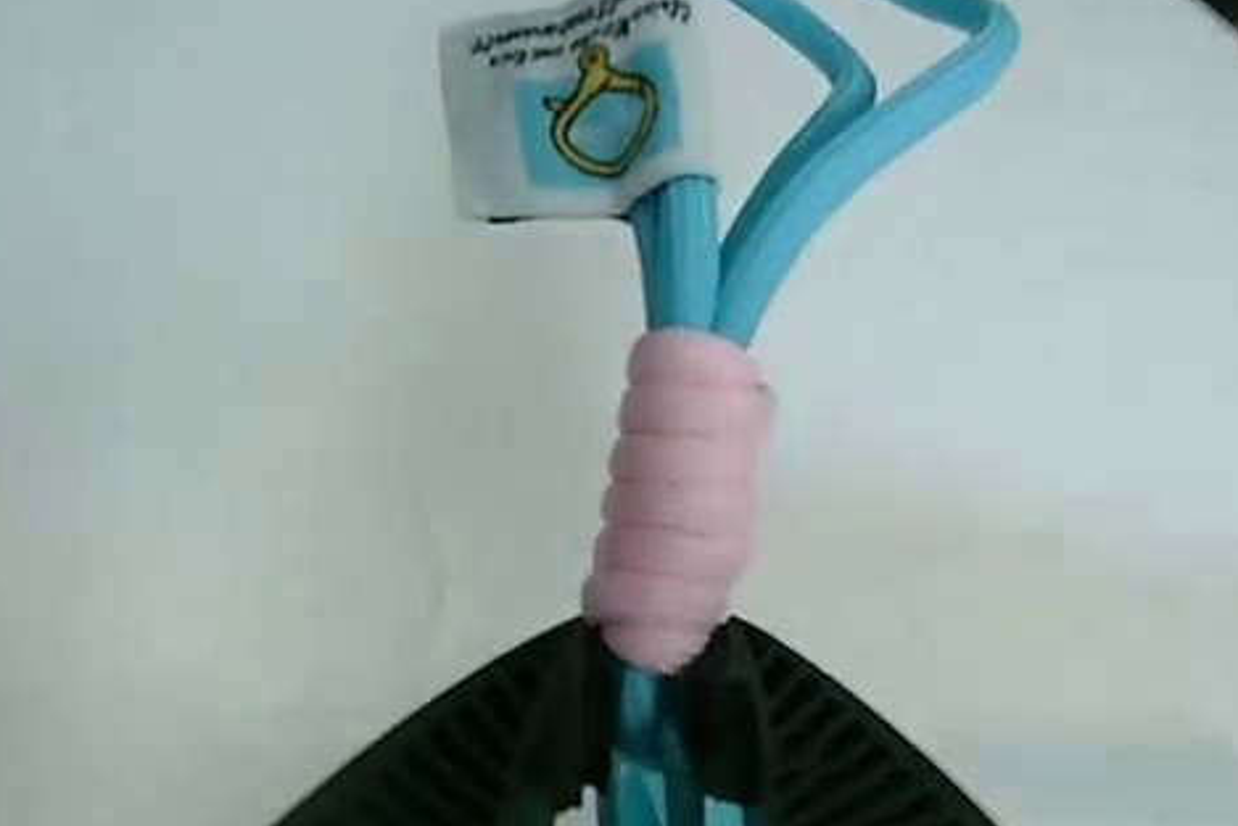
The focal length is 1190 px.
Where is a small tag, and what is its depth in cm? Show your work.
Position in the image: (574, 106)
Edges: (567, 5), (585, 216)
Apparent size = √((585 − 567)² + (216 − 5)²) = 212 px
True size ≈ 2.4 cm
Distance = focal length × true size ÷ apparent size = 1190 × 2.4 ÷ 212 = 13.5 cm
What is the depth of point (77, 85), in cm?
34.8
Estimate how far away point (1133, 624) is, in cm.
30.2
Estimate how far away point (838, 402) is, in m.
0.32
